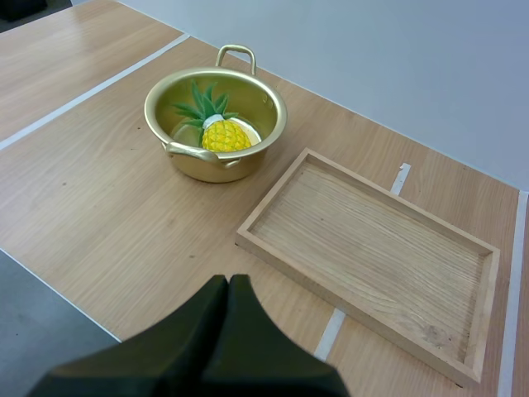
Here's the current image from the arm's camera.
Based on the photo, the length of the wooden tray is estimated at 0.264m.
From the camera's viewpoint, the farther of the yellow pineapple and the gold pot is the gold pot.
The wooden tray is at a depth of 0.355m.
